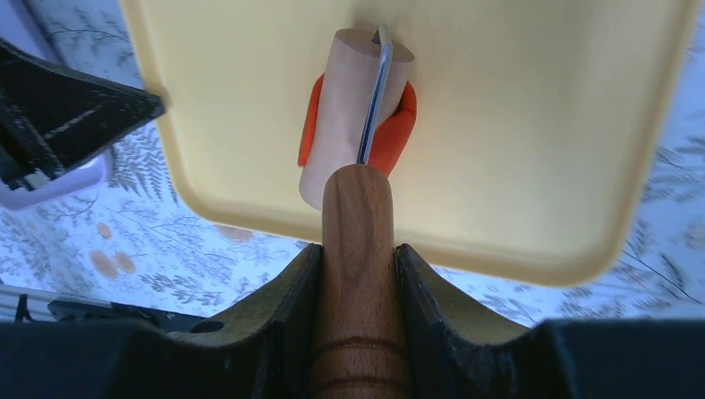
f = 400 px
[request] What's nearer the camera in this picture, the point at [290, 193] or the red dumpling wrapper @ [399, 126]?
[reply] The red dumpling wrapper @ [399, 126]
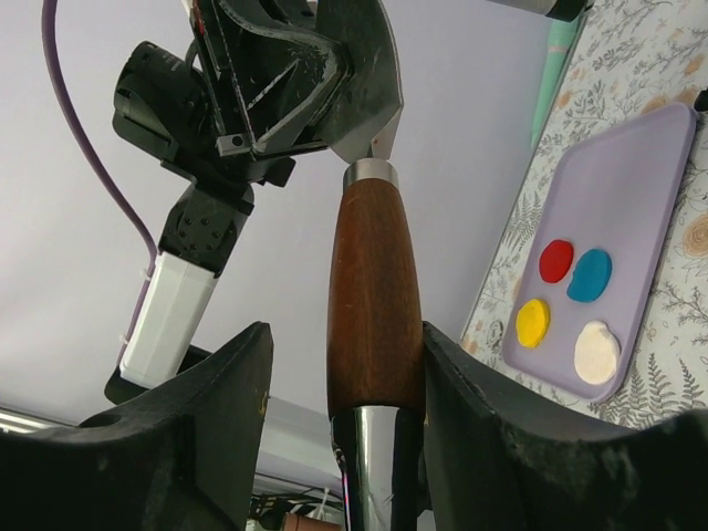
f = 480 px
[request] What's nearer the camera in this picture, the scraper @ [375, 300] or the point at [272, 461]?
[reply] The scraper @ [375, 300]
